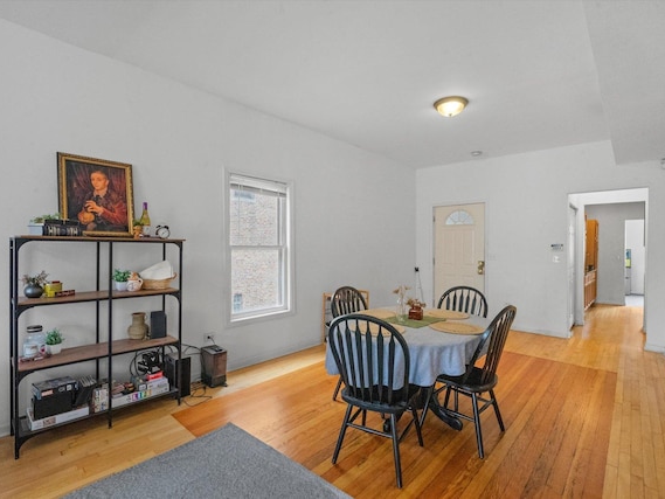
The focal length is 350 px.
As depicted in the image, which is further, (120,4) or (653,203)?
(653,203)

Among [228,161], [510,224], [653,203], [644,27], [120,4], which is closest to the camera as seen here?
[644,27]

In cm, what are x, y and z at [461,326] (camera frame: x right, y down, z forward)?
(91, 54, 248)

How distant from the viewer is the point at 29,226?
7.61 ft

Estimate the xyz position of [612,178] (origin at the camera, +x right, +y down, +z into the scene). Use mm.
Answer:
(3709, -943, 4597)

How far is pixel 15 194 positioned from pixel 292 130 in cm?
269

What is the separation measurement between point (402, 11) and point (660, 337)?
16.0 ft

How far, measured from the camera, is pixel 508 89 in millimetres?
3240

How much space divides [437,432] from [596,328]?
4.66 m

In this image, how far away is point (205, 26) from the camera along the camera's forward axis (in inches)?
95.7

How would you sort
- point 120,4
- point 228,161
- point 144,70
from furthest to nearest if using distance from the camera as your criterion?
point 228,161
point 144,70
point 120,4

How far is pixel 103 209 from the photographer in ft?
9.22

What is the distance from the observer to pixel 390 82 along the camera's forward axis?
3.16m

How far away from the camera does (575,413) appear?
2.76 m

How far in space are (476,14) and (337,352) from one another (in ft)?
7.48

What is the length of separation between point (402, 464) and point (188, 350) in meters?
2.21

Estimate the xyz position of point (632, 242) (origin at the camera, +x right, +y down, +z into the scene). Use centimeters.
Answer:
(793, -19, 917)

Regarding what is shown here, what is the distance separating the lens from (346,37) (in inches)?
98.5

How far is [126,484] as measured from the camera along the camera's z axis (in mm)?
1966

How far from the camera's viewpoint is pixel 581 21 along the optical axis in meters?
2.24

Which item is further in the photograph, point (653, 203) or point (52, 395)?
point (653, 203)

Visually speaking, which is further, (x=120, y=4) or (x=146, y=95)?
(x=146, y=95)

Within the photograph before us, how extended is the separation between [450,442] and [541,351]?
2.74 m
